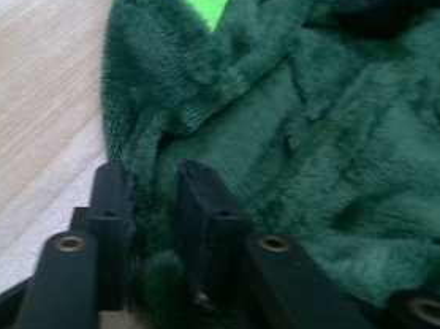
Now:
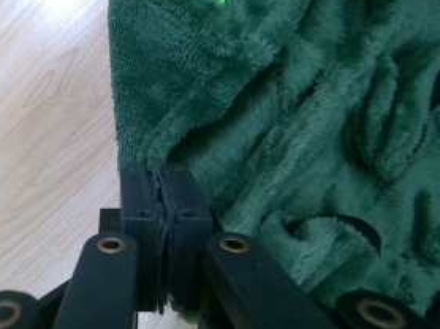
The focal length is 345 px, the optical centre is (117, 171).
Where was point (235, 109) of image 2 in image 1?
moved
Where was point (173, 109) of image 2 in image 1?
moved
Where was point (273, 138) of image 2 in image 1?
moved
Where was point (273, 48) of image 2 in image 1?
moved
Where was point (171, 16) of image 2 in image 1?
moved
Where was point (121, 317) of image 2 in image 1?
on the gripper
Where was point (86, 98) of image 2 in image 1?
out of view
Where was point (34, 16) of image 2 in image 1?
out of view
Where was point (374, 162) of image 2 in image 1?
moved
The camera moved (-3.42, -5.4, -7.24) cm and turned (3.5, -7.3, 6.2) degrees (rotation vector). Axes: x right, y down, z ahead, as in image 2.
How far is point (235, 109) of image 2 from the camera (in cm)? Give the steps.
In image 1: it moved, so can't triangulate
Depth by eye: about 11.2 cm
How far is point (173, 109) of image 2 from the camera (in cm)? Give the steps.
In image 1: it moved, so can't triangulate
Depth by eye: about 10.2 cm
